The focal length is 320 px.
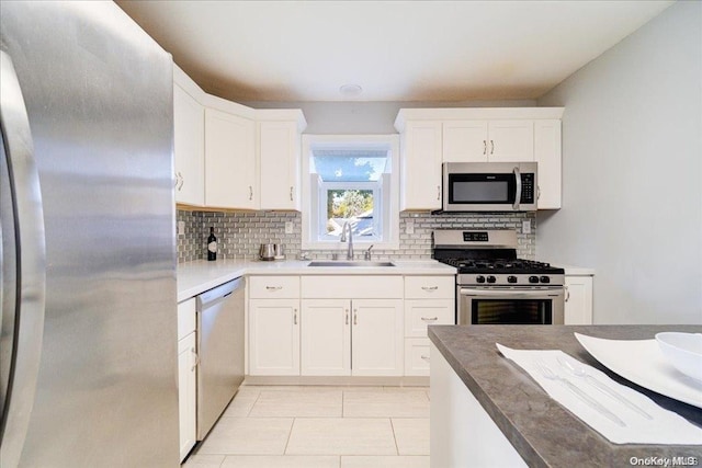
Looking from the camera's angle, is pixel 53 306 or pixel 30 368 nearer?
pixel 30 368

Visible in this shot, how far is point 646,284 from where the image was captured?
6.11 ft

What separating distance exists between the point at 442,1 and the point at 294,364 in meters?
2.53

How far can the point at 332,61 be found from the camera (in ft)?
7.61

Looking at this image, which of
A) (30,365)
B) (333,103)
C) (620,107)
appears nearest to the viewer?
(30,365)

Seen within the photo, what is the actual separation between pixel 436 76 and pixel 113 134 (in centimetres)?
236

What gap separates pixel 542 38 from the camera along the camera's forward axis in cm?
207

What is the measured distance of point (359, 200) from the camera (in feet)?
10.4

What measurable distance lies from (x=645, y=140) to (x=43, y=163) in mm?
2649

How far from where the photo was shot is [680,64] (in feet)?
5.40

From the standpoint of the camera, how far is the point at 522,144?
106 inches

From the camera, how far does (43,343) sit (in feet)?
2.05

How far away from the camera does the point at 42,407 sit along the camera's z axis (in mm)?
634

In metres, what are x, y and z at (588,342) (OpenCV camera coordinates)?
(0.60, 0.27, 0.81)

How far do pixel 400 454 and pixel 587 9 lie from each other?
267cm

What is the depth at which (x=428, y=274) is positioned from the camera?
7.97 ft

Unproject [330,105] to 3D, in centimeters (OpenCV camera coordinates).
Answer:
(-19, -121, 302)

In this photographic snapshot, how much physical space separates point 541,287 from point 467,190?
94cm

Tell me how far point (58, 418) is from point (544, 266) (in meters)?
2.68

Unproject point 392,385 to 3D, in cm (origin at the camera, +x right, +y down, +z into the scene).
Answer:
(32, 116, 246)

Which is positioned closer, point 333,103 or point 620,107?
point 620,107

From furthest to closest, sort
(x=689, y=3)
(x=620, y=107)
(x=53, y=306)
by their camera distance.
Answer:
(x=620, y=107) → (x=689, y=3) → (x=53, y=306)
